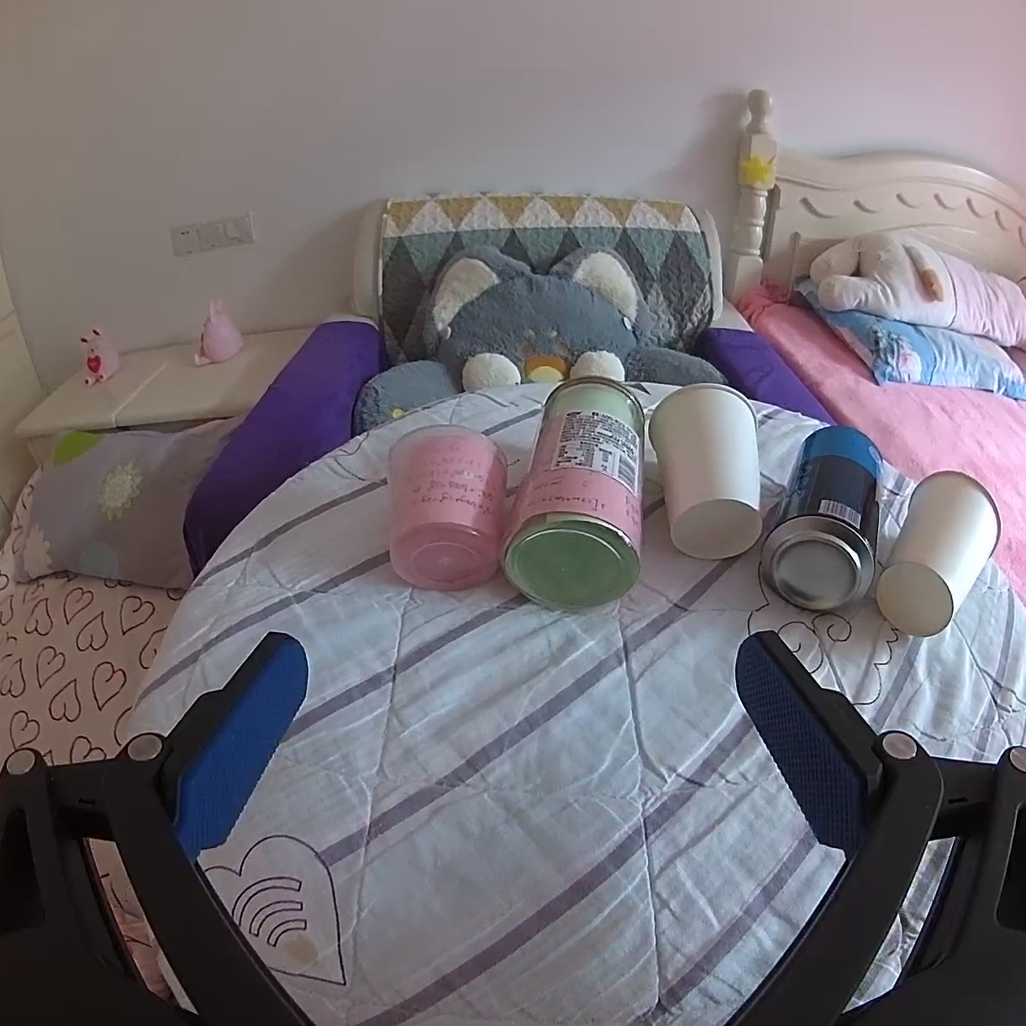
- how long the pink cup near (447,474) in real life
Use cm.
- About 8.6 centimeters.
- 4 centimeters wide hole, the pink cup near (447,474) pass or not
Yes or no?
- No.
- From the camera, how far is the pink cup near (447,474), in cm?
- About 25.6 centimeters.
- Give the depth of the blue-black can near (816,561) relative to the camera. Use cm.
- About 22.9 centimeters.
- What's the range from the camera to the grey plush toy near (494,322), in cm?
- About 84.7 centimeters.
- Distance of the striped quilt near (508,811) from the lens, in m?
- About 0.174 meters.
